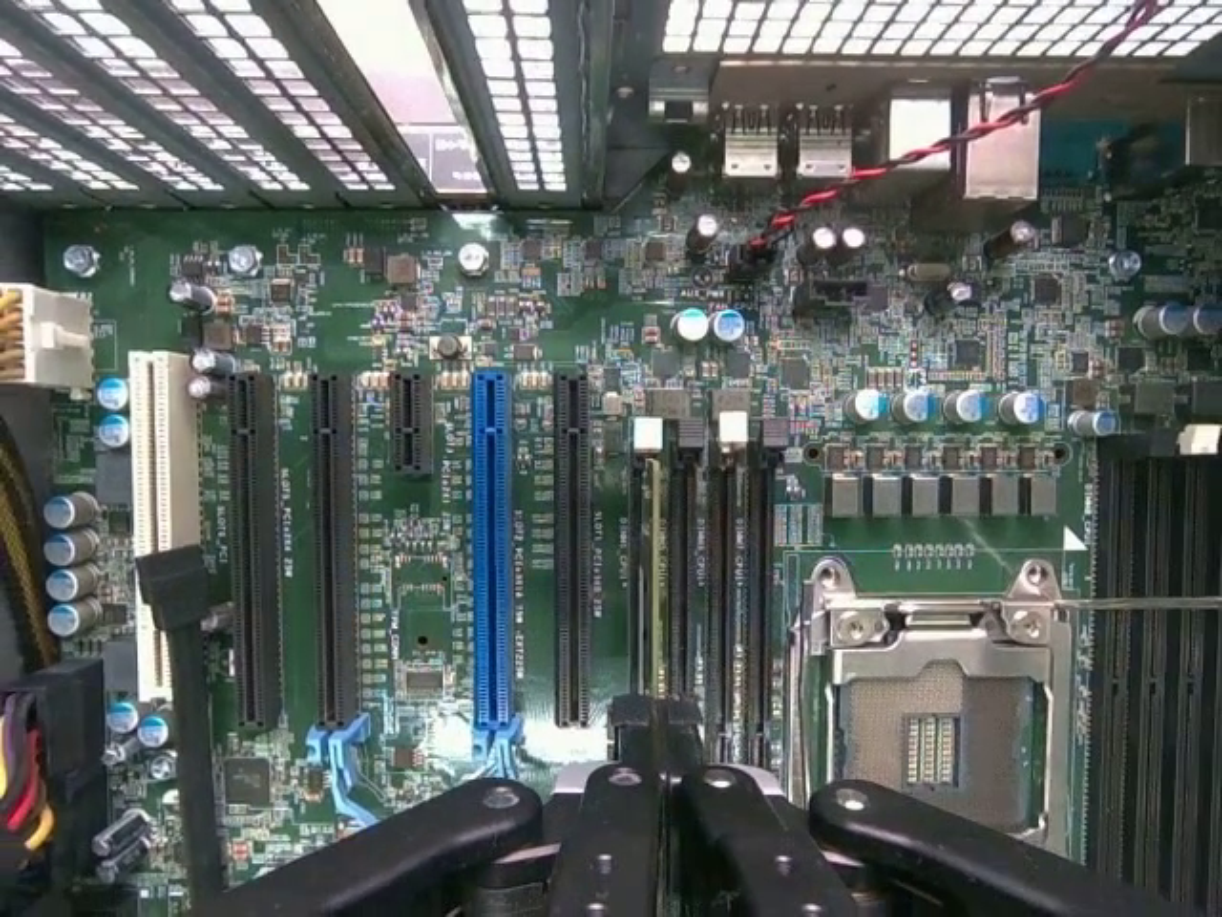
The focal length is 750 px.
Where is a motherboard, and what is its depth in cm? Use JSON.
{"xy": [506, 472], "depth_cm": 19.2}
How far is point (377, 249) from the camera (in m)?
0.193
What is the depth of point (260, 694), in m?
0.193
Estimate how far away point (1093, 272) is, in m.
0.198
